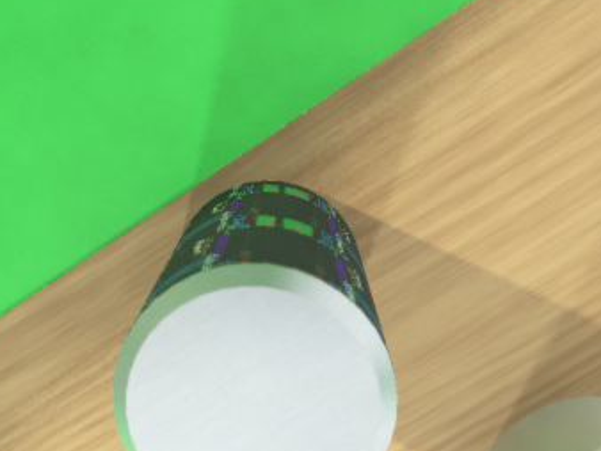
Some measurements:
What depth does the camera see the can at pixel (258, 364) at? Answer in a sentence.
The camera sees the can at pixel (258, 364) at a depth of 19.7 cm.
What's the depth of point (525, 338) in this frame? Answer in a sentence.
The camera sees point (525, 338) at a depth of 32.5 cm.
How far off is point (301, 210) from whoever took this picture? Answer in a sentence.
The distance from the camera to point (301, 210) is 26.6 cm.
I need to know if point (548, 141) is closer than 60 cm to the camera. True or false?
True.
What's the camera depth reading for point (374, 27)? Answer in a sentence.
The z-distance from the camera to point (374, 27) is 30.2 cm.
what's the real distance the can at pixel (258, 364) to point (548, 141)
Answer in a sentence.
The actual distance between the can at pixel (258, 364) and point (548, 141) is close to 15.9 cm.
